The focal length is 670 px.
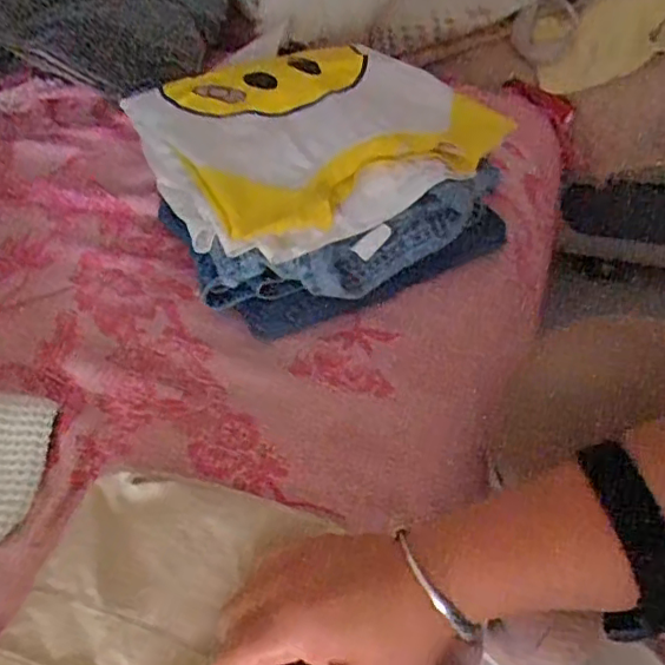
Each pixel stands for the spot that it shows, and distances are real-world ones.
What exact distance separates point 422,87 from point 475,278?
0.575ft

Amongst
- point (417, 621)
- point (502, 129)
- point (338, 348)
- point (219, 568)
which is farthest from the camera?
point (502, 129)

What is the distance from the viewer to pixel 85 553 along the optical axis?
1.249 feet

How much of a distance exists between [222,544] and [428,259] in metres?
0.273

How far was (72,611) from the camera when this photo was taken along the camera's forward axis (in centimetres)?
35.8

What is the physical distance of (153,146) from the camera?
57.3 cm

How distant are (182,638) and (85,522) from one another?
9.3 cm

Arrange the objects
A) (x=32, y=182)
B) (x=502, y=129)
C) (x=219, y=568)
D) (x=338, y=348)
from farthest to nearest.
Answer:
1. (x=32, y=182)
2. (x=502, y=129)
3. (x=338, y=348)
4. (x=219, y=568)

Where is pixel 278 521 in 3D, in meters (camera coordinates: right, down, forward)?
(-0.032, 0.114, 0.402)

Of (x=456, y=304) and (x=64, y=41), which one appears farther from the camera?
(x=64, y=41)

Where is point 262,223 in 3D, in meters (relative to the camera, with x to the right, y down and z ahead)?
(-0.050, -0.078, 0.483)

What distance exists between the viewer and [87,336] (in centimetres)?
53.5

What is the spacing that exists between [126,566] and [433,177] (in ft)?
1.174

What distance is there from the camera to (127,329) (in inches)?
21.28

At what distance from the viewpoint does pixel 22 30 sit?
2.275 feet

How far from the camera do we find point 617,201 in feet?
2.847

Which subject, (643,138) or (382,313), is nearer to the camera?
(382,313)

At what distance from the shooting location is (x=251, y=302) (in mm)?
518

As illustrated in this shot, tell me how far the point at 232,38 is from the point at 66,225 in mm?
306

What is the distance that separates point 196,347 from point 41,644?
238 millimetres

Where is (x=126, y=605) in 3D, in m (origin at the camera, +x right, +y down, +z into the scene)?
(-0.112, 0.148, 0.362)

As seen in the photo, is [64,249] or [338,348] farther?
[64,249]

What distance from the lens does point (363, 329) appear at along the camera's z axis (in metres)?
0.516
